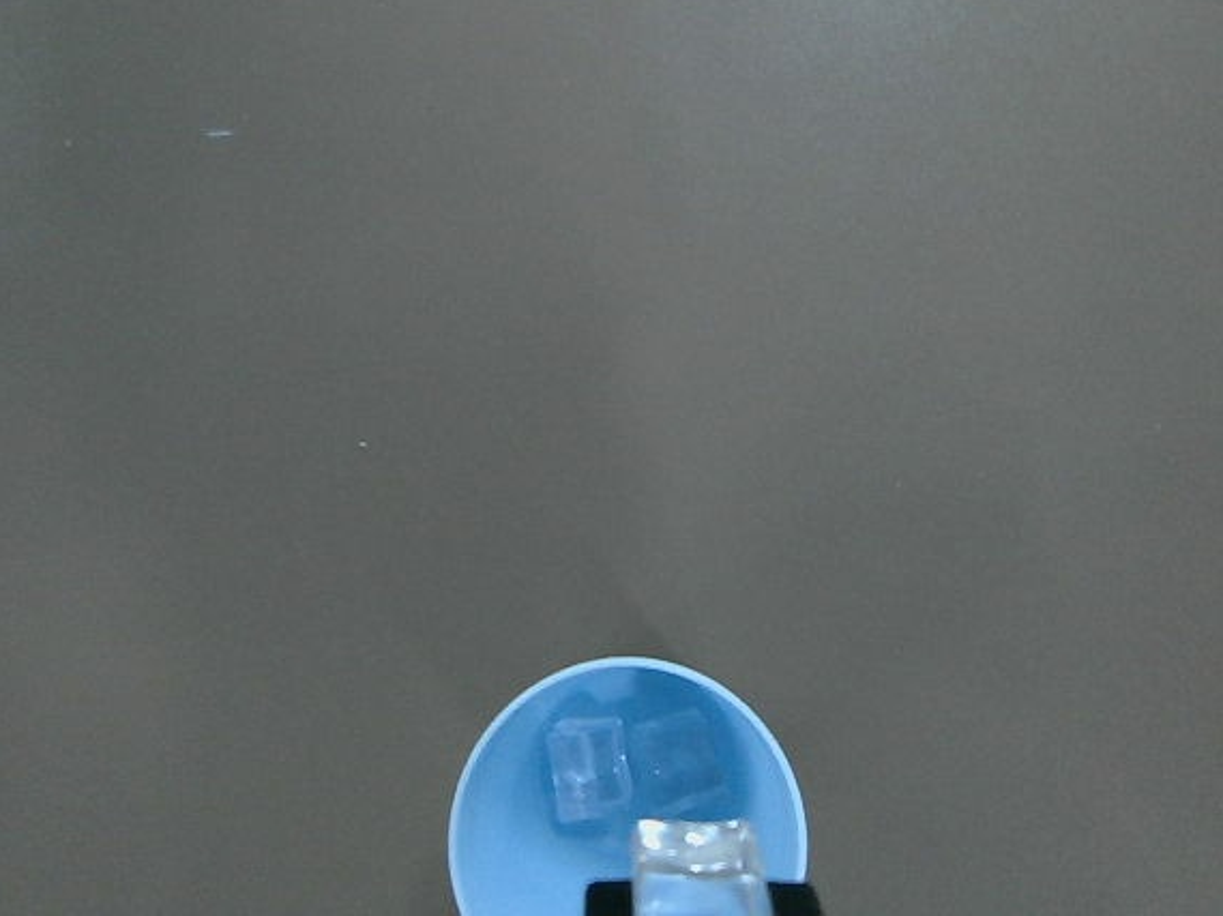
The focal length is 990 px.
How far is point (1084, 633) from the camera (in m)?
0.292
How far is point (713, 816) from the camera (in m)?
0.277
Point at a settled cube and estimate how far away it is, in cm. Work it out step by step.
Pixel: (591, 771)
Edge pixels: (582, 718), (596, 820)
Span in the image = sqrt((596 - 582)**2 + (820 - 718)**2) = 103 px
Physical span ~ 2.8 cm
Depth = focal length * physical span / span in the image = 990 * 2.8 / 103 = 26.9 cm
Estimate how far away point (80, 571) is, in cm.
30.9
